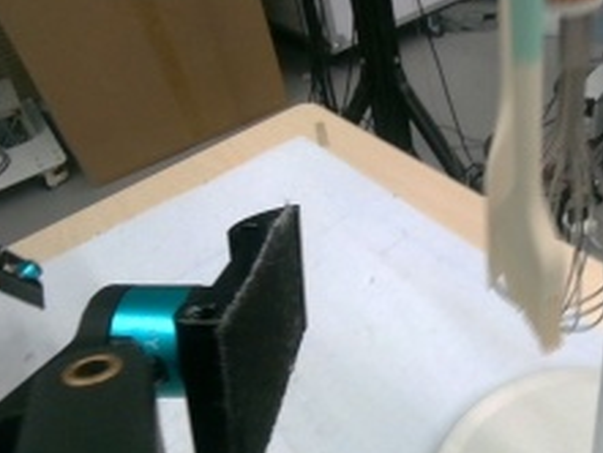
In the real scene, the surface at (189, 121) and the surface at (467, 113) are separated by 0.95 m, point to point.
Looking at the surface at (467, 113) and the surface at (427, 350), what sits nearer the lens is the surface at (427, 350).
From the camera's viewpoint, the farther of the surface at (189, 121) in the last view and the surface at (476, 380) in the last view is the surface at (189, 121) in the last view.
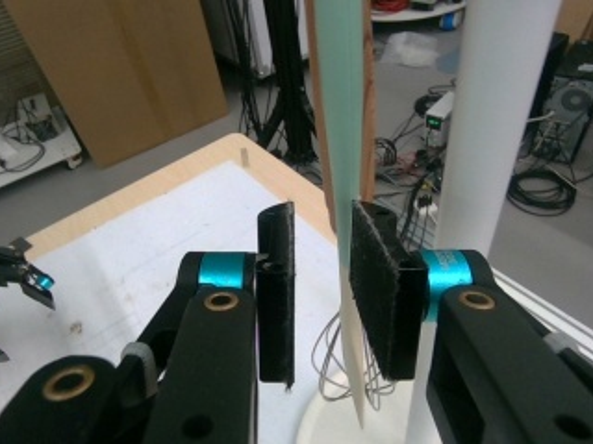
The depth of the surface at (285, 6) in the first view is 2.40 m.
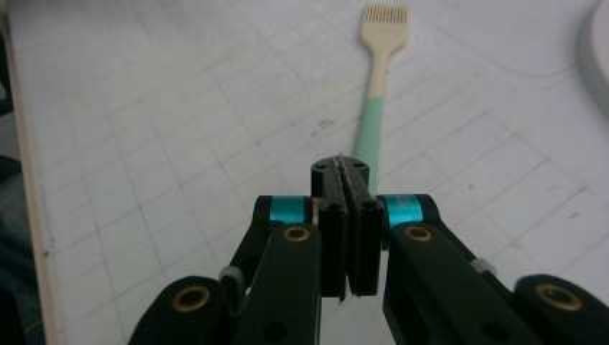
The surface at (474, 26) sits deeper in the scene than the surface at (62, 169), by 0.03 m.
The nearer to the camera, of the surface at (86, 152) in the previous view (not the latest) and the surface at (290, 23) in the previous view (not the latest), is the surface at (290, 23) in the previous view (not the latest).
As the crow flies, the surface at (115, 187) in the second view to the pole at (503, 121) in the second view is 1.94 m.
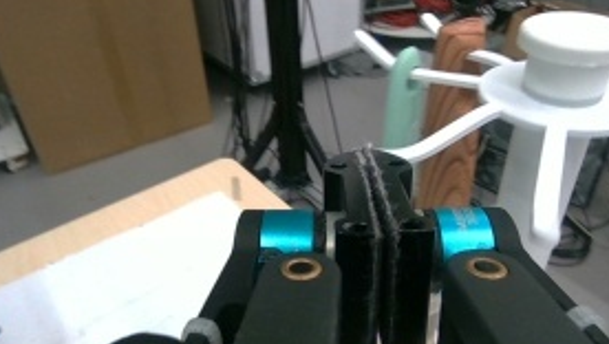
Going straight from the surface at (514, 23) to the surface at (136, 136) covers 1.95 m.
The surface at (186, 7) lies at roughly 1.93 m from the camera.
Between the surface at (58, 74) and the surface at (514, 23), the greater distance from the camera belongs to the surface at (514, 23).
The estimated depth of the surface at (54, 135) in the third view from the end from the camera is 2.05 m.
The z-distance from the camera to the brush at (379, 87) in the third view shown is 0.19 m.
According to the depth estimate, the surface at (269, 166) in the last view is 1.79 m from the camera.
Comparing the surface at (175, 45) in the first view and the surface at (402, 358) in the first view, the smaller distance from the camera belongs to the surface at (402, 358) in the first view.
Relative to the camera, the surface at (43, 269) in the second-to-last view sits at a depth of 0.15 m.
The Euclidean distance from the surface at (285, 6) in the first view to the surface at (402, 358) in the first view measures 2.19 m.
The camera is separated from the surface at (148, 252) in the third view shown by 0.15 m.
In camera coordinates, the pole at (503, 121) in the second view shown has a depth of 0.10 m.
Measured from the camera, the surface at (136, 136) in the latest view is 2.07 m away.
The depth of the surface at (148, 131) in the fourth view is 2.10 m.
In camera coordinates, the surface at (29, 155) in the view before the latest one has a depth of 0.19 m.
